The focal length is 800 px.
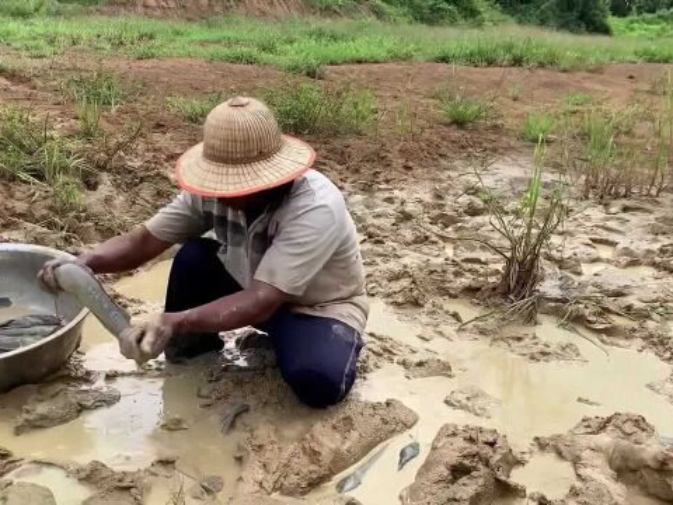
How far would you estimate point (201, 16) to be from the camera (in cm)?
1428

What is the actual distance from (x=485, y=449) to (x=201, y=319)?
1.06m

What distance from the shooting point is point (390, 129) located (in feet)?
21.3

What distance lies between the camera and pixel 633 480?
8.83ft

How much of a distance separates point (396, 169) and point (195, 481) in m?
3.55

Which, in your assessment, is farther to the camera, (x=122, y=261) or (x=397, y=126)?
(x=397, y=126)

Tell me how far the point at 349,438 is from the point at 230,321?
0.61 metres

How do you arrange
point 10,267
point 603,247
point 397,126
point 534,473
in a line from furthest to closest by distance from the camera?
point 397,126
point 603,247
point 10,267
point 534,473

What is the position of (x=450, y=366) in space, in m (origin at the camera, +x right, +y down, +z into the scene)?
(0.50, 0.50, 3.52)

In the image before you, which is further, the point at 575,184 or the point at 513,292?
the point at 575,184

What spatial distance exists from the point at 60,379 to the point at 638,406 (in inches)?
92.4

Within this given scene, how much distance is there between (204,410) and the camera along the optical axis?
10.1 feet

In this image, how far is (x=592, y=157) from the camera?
5607 mm

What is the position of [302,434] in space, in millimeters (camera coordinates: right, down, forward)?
(-126, 663, 2904)

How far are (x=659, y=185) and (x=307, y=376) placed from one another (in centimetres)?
365

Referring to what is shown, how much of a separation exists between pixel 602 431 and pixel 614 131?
4.08 metres

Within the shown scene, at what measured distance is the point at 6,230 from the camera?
423 centimetres

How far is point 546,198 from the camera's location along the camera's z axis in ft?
17.6

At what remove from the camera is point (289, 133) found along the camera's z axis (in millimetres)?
6014

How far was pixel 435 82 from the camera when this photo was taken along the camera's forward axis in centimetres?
852

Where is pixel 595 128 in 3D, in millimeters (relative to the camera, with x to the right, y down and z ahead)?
(1912, -918, 5918)

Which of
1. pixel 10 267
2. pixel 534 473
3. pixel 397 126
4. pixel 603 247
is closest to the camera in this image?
pixel 534 473

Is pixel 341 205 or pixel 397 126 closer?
pixel 341 205
